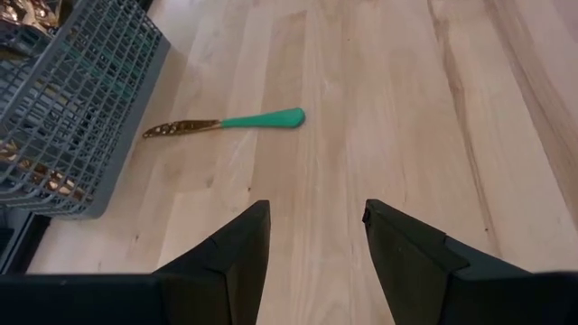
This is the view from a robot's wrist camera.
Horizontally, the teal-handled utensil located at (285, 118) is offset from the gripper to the left.
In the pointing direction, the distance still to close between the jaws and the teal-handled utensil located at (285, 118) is 20.5 centimetres.
